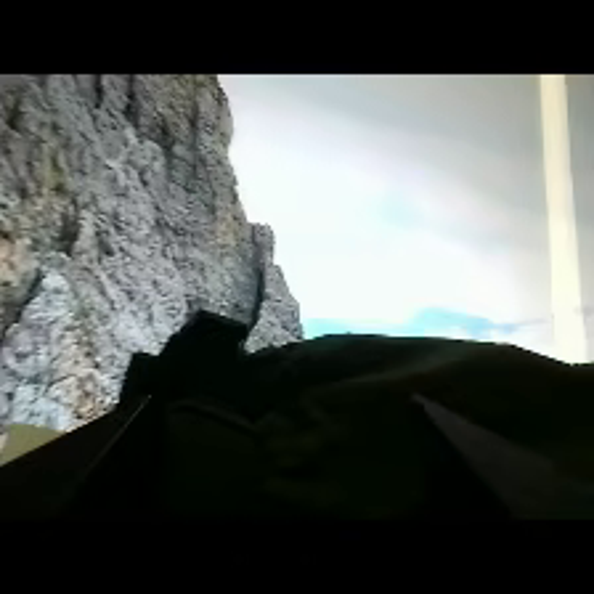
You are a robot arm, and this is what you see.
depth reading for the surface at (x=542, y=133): 52.7 centimetres
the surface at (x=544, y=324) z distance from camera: 48.1 centimetres
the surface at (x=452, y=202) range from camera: 48.4 centimetres
